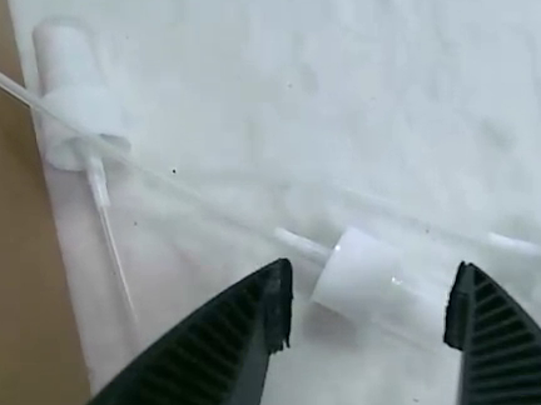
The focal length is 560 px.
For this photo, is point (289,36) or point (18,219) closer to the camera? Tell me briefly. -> Point (18,219), it seems.
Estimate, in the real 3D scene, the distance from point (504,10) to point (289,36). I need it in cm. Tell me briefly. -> Somewhere around 7.3cm.
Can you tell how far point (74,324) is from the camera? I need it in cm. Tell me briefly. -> I'd say 18.2cm.
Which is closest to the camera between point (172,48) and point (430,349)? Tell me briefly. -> I'd say point (430,349).
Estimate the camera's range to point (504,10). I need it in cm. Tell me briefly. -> Estimated at 18.4cm.
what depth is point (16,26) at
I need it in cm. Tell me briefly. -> Around 21.8cm.
